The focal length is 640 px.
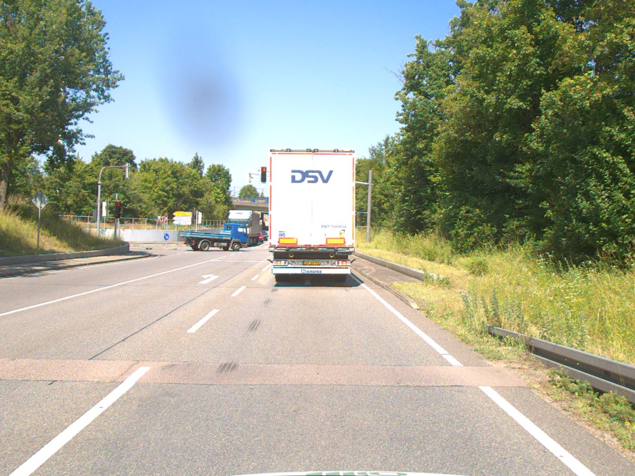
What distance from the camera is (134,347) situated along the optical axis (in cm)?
853

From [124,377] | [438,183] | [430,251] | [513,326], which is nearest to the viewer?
[124,377]

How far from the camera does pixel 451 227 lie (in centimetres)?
2845

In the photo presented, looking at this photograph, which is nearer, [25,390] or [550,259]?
[25,390]

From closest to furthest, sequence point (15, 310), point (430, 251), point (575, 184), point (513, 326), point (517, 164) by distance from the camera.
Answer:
1. point (513, 326)
2. point (15, 310)
3. point (575, 184)
4. point (517, 164)
5. point (430, 251)

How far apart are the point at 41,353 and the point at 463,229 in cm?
1886

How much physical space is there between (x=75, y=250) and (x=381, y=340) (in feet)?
93.5

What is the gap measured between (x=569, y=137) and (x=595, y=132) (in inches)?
25.5

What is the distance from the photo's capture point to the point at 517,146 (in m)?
22.9

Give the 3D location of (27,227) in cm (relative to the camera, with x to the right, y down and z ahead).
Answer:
(-1473, -51, 3263)

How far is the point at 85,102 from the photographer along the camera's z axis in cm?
3402

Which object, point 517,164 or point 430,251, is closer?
point 517,164

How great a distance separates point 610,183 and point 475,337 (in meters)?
7.66

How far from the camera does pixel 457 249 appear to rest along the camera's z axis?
25926 mm

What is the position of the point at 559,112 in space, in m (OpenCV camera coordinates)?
(7.19, -3.54, 18.96)

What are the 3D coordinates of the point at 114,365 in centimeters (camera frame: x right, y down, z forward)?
(-230, 138, 730)

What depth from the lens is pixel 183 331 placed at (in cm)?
980

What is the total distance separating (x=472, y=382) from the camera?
6788 millimetres

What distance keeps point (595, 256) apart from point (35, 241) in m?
26.4

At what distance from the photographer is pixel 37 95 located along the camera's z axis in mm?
30696

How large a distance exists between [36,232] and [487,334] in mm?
30888

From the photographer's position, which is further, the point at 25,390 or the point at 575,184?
the point at 575,184

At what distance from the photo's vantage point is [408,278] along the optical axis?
844 inches
